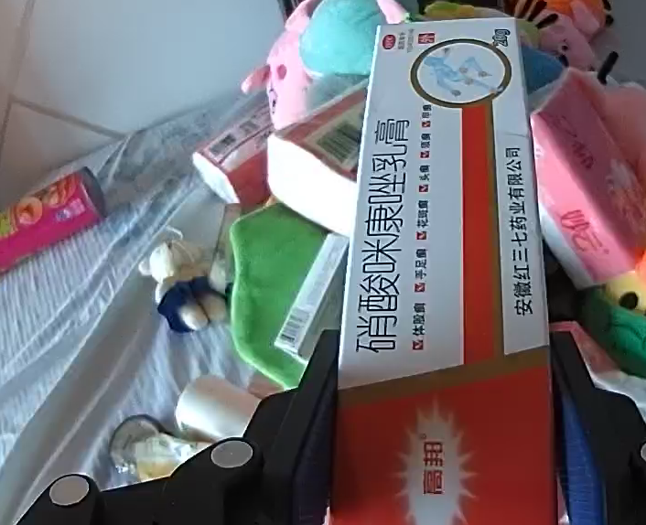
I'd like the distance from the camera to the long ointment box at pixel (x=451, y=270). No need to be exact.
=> approx. 4 in
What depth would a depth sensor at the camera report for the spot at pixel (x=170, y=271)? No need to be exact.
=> approx. 20 in
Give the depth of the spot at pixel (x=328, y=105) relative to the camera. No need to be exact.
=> approx. 14 in
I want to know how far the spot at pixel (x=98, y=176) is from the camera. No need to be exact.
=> approx. 29 in
